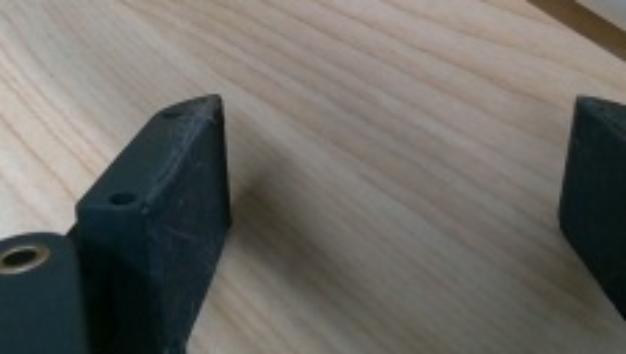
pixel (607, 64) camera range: 11.7cm.
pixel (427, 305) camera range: 10.0cm.
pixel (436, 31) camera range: 12.2cm.
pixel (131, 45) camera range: 12.4cm.
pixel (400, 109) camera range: 11.5cm.
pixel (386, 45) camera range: 12.1cm.
